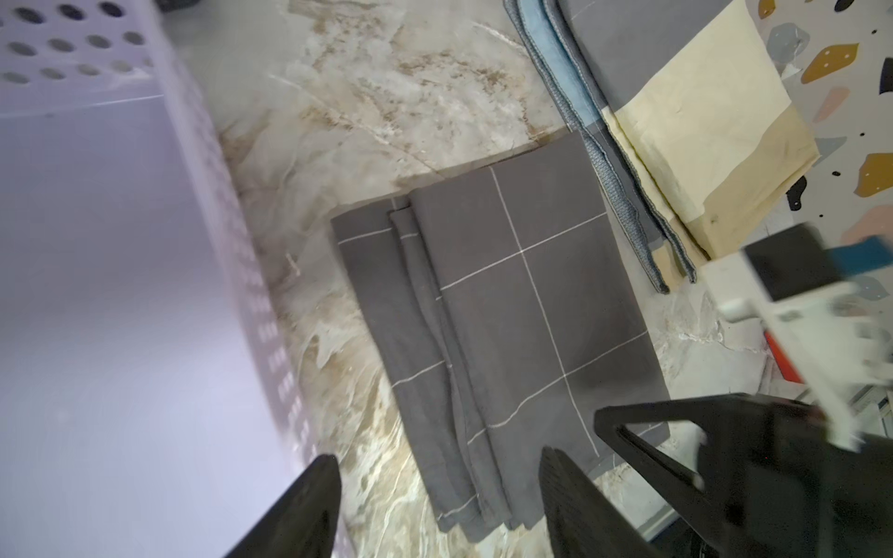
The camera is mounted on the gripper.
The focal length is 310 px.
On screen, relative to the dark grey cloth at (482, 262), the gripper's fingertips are lower.
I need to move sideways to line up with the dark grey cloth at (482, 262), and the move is 2.9 cm right.
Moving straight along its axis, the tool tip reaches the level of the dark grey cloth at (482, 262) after 14.7 cm.
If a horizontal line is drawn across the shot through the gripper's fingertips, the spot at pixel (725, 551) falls below it.
